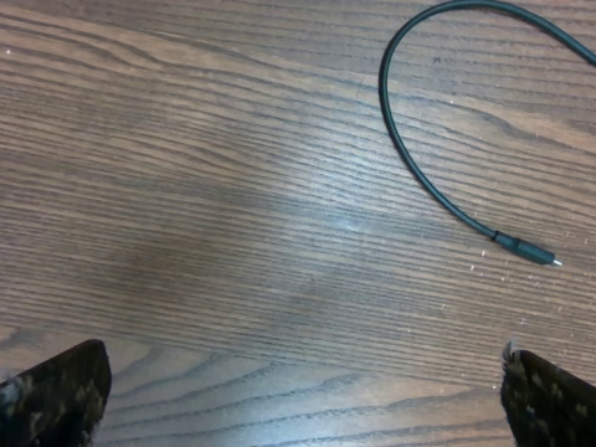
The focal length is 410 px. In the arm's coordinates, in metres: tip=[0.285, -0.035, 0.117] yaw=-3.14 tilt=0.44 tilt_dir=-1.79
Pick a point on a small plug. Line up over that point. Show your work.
Small plug: at (519, 247)
Going straight down, the gripper lands at: (286, 280)
Error right in the picture ≈ 0.131 m
Error up in the picture ≈ 0.019 m
Picture right, in the arm's axes = (cos(yaw), sin(yaw)) = (cos(-3.14), sin(-3.14)) = (-1.000, -0.002)
Picture up, in the arm's axes = (-sin(yaw), cos(yaw)) = (0.002, -1.000)
Move = error right × picture right + error up × picture up = 0.131 × (-1.000, -0.002) + 0.019 × (0.002, -1.000) = (-0.131, -0.019) m
New position = tip + move = (0.285, -0.035) + (-0.131, -0.019) = (0.154, -0.054) m
Distance to move = √((-0.131)² + (-0.019)²) = 0.132 m
Lined up before moving (within 0.02 m)? 0.132 ≥ 0.02, so no
